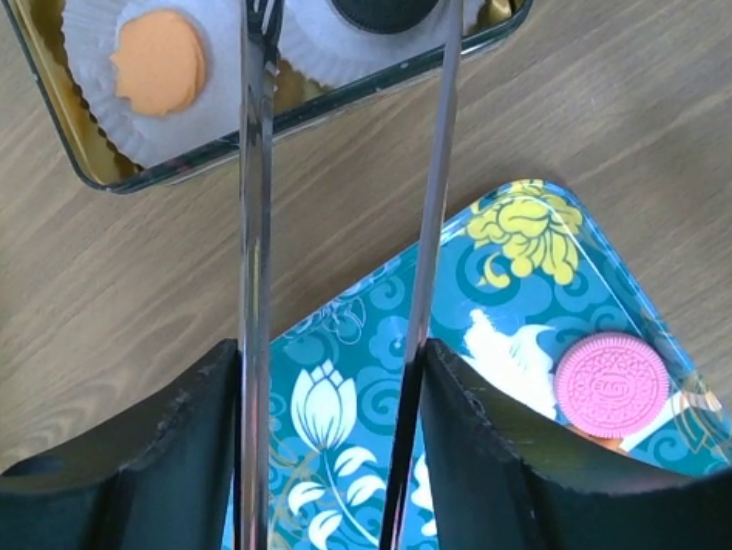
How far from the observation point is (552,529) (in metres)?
0.059

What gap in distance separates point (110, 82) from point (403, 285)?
14.8cm

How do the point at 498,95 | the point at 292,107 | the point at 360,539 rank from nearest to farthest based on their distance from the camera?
the point at 292,107, the point at 498,95, the point at 360,539

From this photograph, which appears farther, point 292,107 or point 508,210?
point 508,210

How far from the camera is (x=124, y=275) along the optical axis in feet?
0.913

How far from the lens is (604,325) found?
0.833ft

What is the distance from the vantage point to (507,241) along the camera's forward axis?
25.2 cm

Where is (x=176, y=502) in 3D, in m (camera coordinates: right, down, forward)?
(-0.028, 0.034, 0.089)

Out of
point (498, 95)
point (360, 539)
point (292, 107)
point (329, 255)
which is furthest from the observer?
point (360, 539)

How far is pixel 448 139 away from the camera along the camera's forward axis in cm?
24.7

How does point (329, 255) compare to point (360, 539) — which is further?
point (360, 539)

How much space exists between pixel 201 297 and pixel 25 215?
3.70 inches

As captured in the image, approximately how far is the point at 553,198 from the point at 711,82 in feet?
0.239

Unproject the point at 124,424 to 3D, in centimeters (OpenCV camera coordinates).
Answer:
(-3.7, 2.3, 9.1)

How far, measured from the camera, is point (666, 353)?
0.811 ft

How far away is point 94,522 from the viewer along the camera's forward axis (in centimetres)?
5.9

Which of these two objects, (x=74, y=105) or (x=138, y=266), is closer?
(x=74, y=105)

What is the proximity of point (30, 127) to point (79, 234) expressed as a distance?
5.3cm

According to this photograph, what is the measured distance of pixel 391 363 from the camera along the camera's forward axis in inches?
10.55

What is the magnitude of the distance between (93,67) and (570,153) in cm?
19.5

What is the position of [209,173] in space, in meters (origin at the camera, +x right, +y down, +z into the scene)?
(-0.069, -0.045, 0.264)

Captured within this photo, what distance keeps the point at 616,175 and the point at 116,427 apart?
21.8 centimetres

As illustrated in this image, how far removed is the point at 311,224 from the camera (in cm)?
26.4
